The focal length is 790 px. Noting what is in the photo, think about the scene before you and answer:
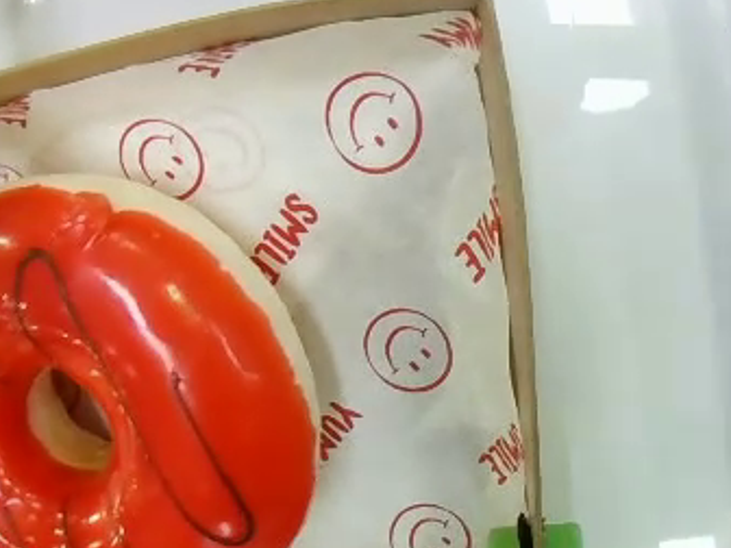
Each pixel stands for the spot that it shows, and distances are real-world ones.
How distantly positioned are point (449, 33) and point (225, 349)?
0.065m

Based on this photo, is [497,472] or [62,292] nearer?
[62,292]

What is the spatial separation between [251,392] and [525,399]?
0.047 meters

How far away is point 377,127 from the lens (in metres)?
0.139

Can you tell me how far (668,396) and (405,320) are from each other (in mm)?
53

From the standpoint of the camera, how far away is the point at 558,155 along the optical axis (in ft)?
0.443

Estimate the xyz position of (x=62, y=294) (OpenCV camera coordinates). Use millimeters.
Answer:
(-51, 3, 127)

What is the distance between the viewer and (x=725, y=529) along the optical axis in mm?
147

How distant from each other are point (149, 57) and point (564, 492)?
0.117m

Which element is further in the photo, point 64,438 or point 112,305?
point 64,438

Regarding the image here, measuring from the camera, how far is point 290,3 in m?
0.127

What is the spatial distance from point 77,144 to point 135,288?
0.138 ft

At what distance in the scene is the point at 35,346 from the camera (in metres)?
0.133

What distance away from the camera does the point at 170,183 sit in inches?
5.88

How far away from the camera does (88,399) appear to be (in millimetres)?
151

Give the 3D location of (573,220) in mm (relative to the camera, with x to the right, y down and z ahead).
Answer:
(37, -10, 137)

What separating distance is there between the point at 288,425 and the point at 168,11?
0.265ft

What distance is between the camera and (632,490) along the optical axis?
0.487 feet

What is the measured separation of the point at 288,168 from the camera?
0.145 meters

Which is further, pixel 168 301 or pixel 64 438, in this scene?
pixel 64 438

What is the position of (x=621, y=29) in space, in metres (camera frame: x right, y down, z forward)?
(0.043, -0.043, 0.127)
